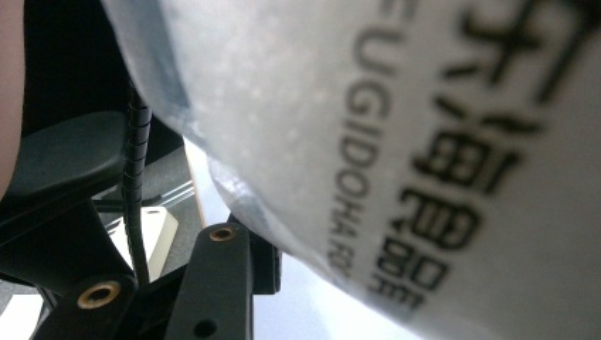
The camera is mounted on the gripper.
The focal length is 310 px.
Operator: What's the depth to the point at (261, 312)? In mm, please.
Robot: About 205mm.
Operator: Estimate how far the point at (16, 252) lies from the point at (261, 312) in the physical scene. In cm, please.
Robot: Around 20.7cm.
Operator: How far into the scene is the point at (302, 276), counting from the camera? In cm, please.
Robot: 21.1cm or so.
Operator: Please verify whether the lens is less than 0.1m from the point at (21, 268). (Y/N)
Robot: N
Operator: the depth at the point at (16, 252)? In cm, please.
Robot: 24.5cm or so.
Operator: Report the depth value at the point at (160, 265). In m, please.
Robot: The camera is 1.083m from the point at (160, 265).
